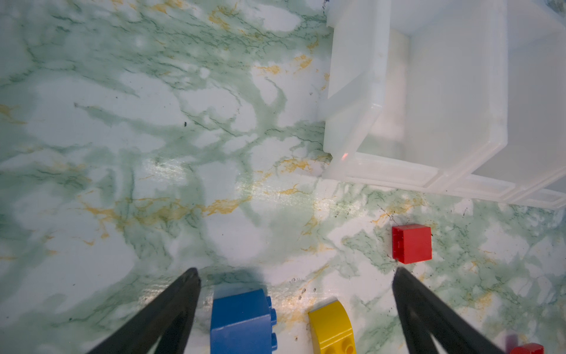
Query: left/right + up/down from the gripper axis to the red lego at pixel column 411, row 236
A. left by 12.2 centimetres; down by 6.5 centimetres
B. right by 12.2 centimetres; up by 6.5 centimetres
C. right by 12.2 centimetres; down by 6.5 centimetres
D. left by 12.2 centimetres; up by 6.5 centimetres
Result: C
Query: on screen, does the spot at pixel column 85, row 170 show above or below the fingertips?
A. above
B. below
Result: A
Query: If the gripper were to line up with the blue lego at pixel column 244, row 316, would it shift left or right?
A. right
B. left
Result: B
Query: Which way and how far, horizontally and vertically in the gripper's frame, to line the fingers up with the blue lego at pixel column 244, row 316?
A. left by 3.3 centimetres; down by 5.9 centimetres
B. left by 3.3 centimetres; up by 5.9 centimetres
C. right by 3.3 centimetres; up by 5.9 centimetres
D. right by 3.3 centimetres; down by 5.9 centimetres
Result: A
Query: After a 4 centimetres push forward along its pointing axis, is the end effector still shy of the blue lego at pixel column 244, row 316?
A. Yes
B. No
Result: B
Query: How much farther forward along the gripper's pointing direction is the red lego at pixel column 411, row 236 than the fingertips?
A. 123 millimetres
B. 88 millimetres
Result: B
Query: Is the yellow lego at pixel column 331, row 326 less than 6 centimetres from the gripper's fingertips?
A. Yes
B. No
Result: B
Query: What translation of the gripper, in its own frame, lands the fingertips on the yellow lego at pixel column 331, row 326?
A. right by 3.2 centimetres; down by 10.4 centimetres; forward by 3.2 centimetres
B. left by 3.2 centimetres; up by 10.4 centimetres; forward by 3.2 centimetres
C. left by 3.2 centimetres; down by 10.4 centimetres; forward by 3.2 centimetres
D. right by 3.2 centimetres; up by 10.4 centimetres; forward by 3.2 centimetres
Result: A
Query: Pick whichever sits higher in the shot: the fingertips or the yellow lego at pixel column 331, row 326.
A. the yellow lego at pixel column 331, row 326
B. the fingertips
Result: B
